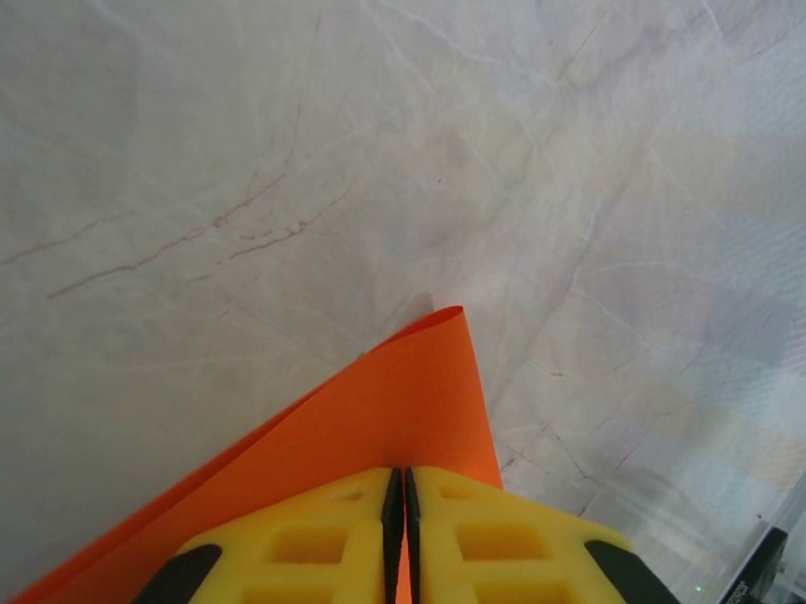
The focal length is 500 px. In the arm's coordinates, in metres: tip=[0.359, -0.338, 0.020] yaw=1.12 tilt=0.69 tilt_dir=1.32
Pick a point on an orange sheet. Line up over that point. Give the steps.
Orange sheet: at (404, 405)
Where the gripper would land: (396, 488)
Gap right in the image ≈ 0.000 m
Gap up in the image ≈ 0.019 m
Image right, in the arm's axes = (cos(yaw), sin(yaw)) = (cos(1.12), sin(1.12)) = (0.436, 0.900)
Image up, in the arm's axes = (-sin(yaw), cos(yaw)) = (-0.900, 0.436)
Move = gap right × image right + gap up × image up = 0.000 × (0.436, 0.900) + 0.019 × (-0.900, 0.436) = (-0.017, 0.008) m
Goal = tip + move = (0.359, -0.338) + (-0.017, 0.008) = (0.342, -0.330) m
Length of the move = √((-0.017)² + 0.008²) = 0.019 m
Lined up already (within 0.02 m)? 0.019 < 0.02, so yes
